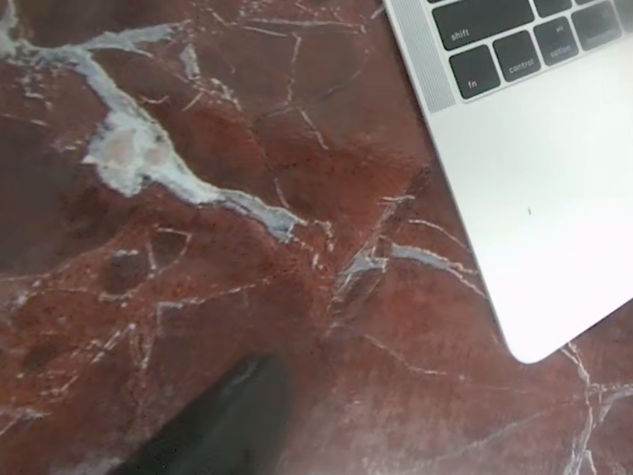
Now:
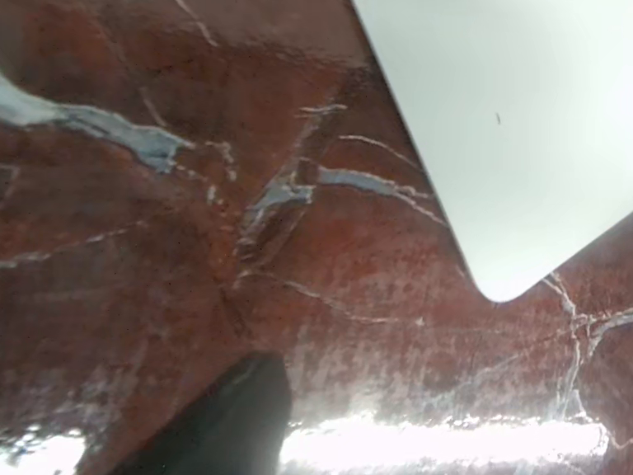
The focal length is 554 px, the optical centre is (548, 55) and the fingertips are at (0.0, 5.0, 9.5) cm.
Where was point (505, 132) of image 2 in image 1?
[536, 223]
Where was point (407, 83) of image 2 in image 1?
[461, 180]
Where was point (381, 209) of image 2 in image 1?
[436, 280]
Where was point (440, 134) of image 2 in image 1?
[485, 221]
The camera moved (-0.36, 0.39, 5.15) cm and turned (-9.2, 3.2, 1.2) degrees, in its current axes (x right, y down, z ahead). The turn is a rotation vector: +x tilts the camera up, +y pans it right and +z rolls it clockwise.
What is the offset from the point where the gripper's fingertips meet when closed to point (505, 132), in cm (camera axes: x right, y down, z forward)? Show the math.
In image 1: (536, 223)
Lens distortion: small
Corrected for the turn = (536, 223) rotated by (9.2, -3.2, -1.2) degrees = (508, 130)
Parallax in x = 508 − 505 = 3 px, too small to triangulate
Depth by eye ≈ 16.7 cm
Right of the camera = (x − centre x) × depth ÷ focal length = (505 − 548) × 16.7 ÷ 554 = -1.3 cm
Down from the camera = (y − centre y) × depth ÷ focal length = (132 − 55) × 16.7 ÷ 554 = 2.3 cm
From the fingertips = (right, down, depth) − fingertips = (-1.3, 2.3, 16.7) − (0.0, 5.0, 9.5) = (-1.3, -2.7, 7.2) cm
Between the fingers? no
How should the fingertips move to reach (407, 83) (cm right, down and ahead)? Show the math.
In image 1: (461, 180)
Lens distortion: small
Corrected for the turn = (461, 180) rotated by (9.2, -3.2, -1.2) degrees = (433, 92)
Parallax in x = 433 − 407 = 26 px
Pixels from centre = 433 − 548 = -115 px
Depth = (focal length × move right − pixels from centre × move ahead) ÷ parallax = (554 × (-0.36) − (-115) × 5.15) ÷ 26 = (-199.44 − (-592.25)) ÷ 26 = 392.81 ÷ 26 = 15.1 cm
Right of the camera = (x − centre x) × depth ÷ focal length = (407 − 548) × 15.1 ÷ 554 = -3.8 cm
Down from the camera = (y − centre y) × depth ÷ focal length = (83 − 55) × 15.1 ÷ 554 = 0.8 cm
From the fingertips = (right, down, depth) − fingertips = (-3.8, 0.8, 15.1) − (0.0, 5.0, 9.5) = (-3.8, -4.2, 5.6) cm
Between the fingers? no
